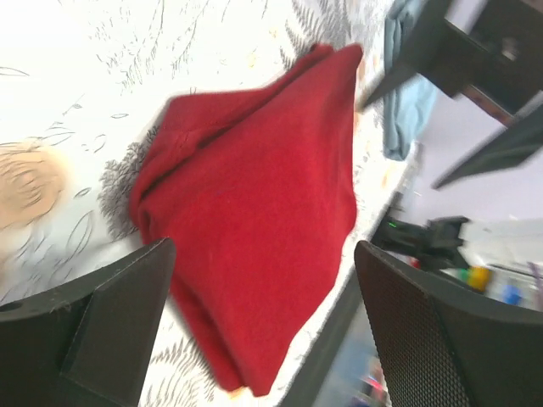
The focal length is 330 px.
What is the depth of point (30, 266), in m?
0.129
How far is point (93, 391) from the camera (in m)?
0.083
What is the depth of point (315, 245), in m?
0.281
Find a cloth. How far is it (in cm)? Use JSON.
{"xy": [243, 180], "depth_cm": 19.7}
